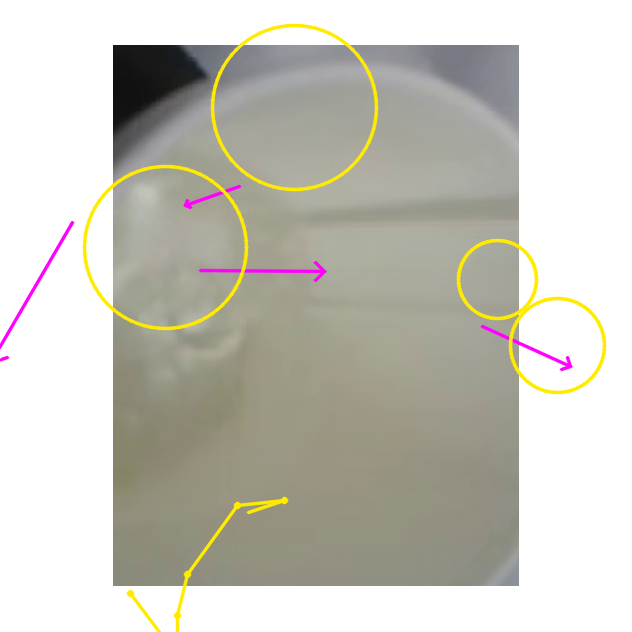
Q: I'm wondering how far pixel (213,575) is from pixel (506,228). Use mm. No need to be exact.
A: 60 millimetres
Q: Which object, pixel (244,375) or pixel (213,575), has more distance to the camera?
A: Pixel (244,375)
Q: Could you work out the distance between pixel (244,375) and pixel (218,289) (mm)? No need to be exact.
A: 16 millimetres
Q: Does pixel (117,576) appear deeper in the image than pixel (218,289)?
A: No
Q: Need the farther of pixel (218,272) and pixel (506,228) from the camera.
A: Pixel (218,272)
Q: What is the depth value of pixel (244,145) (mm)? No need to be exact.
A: 119 millimetres
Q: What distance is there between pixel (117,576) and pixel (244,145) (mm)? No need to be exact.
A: 59 millimetres
